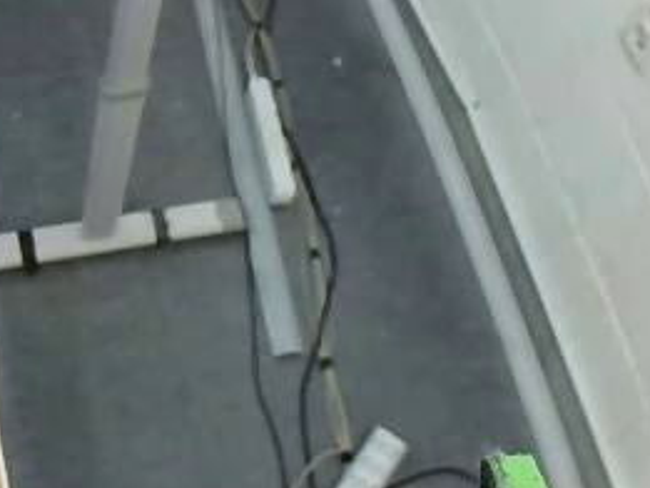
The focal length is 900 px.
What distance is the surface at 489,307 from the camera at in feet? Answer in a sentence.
Its depth is about 5.8 feet.
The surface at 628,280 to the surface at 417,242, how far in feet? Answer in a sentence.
I get 1.5 feet.
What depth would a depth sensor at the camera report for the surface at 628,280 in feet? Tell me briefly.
About 4.9 feet from the camera.
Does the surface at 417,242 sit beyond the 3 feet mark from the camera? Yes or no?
Yes.
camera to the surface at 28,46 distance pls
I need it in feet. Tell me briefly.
About 5.6 feet from the camera.
